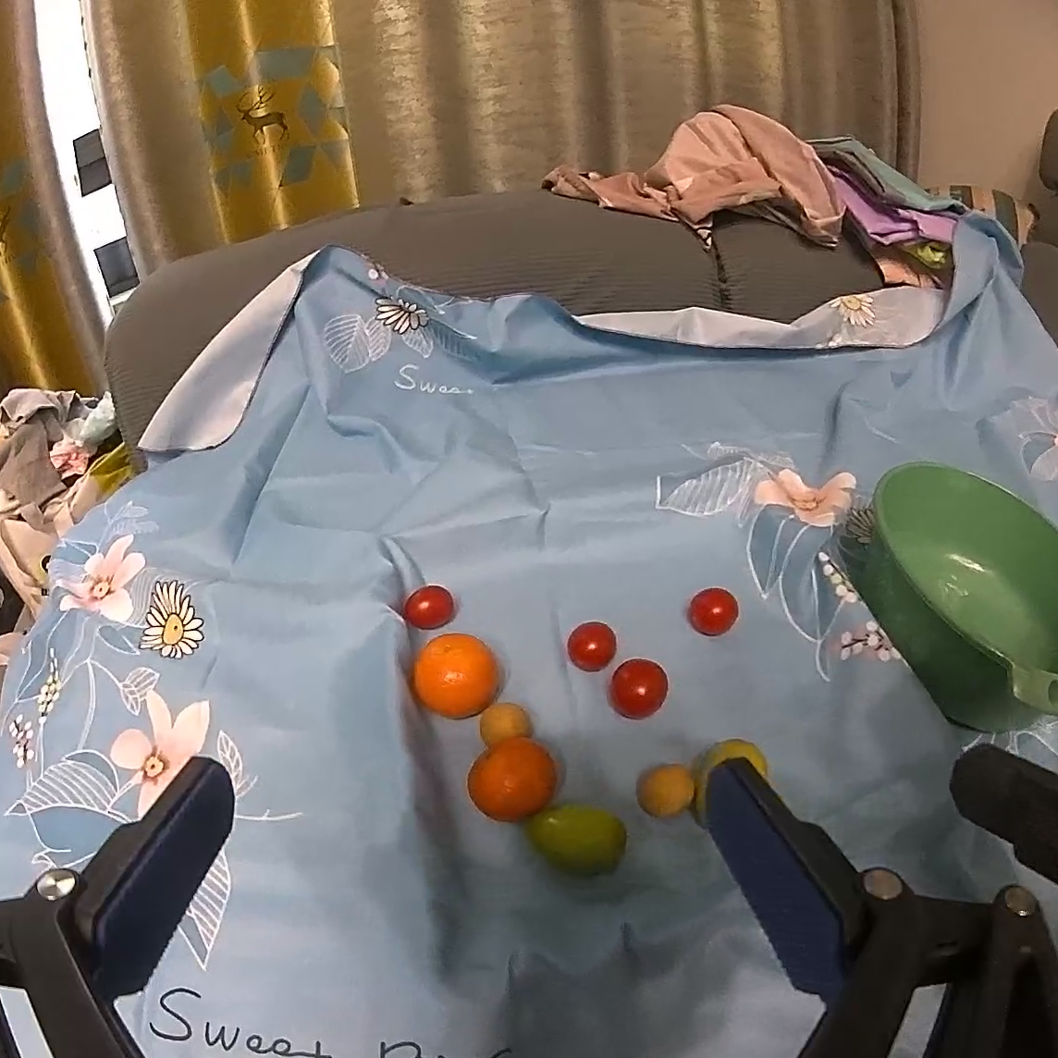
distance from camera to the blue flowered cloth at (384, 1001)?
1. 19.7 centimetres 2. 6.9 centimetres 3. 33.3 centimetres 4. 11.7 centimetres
1
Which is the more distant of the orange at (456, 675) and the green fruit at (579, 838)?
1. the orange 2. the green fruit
1
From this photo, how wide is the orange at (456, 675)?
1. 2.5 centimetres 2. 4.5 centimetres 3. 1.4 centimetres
2
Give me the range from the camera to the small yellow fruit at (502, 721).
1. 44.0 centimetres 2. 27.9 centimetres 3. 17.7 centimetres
2
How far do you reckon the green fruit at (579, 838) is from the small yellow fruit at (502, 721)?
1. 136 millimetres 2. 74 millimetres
2
